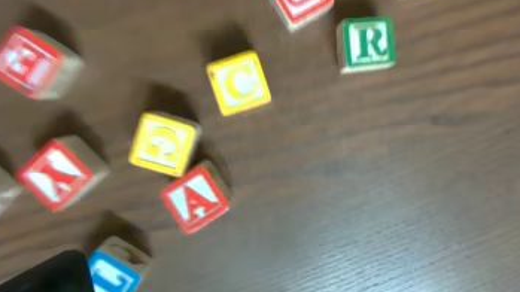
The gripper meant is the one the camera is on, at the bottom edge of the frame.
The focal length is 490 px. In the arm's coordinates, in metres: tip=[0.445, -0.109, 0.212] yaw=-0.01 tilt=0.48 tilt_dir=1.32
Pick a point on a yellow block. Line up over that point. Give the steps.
Yellow block: pixel (164, 139)
Going straight down, the gripper lands at: (277, 161)
Error right in the image ≈ -0.065 m
Error up in the image ≈ 0.015 m
Image right, in the arm's axes = (cos(yaw), sin(yaw)) = (cos(-0.01), sin(-0.01)) = (1.000, -0.010)
Image up, in the arm's axes = (-sin(yaw), cos(yaw)) = (0.010, 1.000)
Move = error right × image right + error up × image up = -0.065 × (1.000, -0.010) + 0.015 × (0.010, 1.000) = (-0.065, 0.016) m
New position = tip + move = (0.445, -0.109) + (-0.065, 0.016) = (0.380, -0.093) m
Length of the move = √((-0.065)² + 0.016²) = 0.067 m
Lined up already (within 0.02 m)? 0.067 ≥ 0.02, so no
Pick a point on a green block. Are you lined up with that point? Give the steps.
Green block: pixel (367, 33)
Going straight down, the gripper lands at: (277, 161)
Error right in the image ≈ 0.050 m
Error up in the image ≈ 0.079 m
Image right, in the arm's axes = (cos(yaw), sin(yaw)) = (cos(-0.01), sin(-0.01)) = (1.000, -0.010)
Image up, in the arm's axes = (-sin(yaw), cos(yaw)) = (0.010, 1.000)
Move = error right × image right + error up × image up = 0.050 × (1.000, -0.010) + 0.079 × (0.010, 1.000) = (0.051, 0.079) m
New position = tip + move = (0.445, -0.109) + (0.051, 0.079) = (0.496, -0.030) m
Length of the move = √(0.051² + 0.079²) = 0.094 m
Lined up (within 0.02 m)? 0.094 ≥ 0.02, so no
